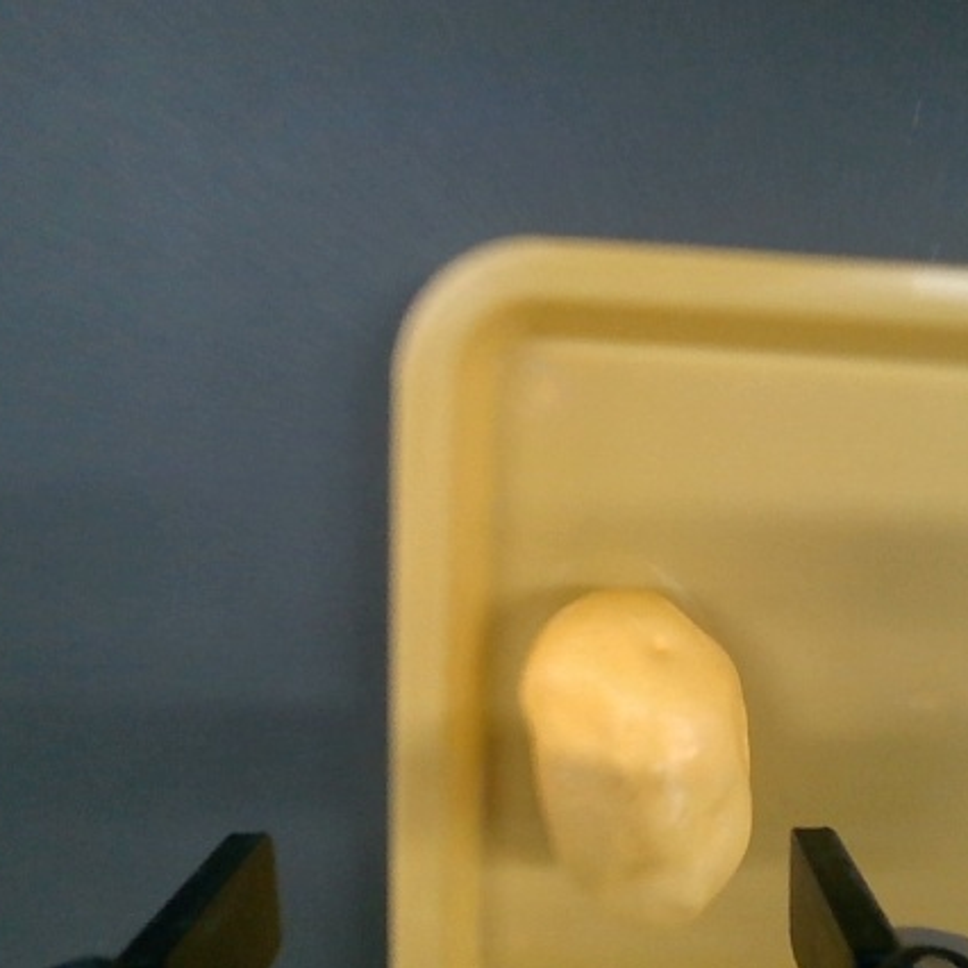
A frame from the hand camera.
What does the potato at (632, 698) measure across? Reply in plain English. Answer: 5.9 centimetres or so.
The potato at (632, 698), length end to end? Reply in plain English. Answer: 9.3 centimetres or so.
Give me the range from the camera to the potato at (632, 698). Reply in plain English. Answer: The depth is 23.0 centimetres.
